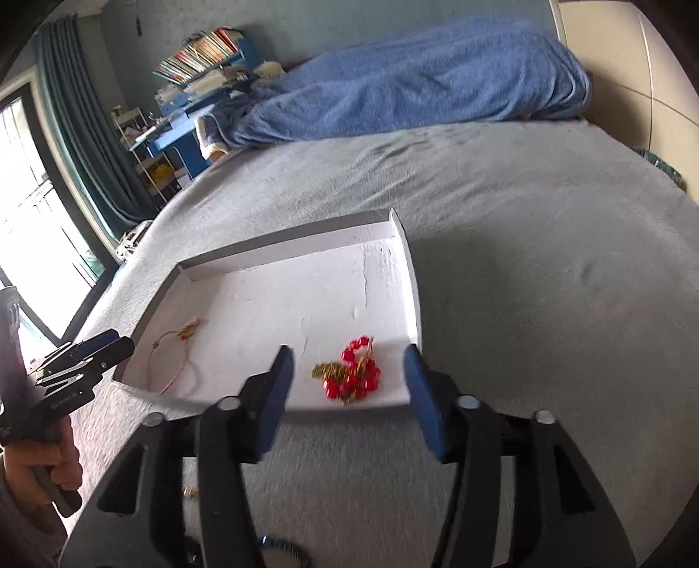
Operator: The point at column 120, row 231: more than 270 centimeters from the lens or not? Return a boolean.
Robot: False
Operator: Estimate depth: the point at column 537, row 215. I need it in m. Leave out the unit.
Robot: 0.248
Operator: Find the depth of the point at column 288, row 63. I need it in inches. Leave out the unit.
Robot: 45.6
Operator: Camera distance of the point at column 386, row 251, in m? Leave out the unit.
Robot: 0.260
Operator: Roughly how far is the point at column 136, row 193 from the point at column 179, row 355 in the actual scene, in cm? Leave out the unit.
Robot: 206.3
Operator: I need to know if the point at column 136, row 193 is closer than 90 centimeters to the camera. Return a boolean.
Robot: False
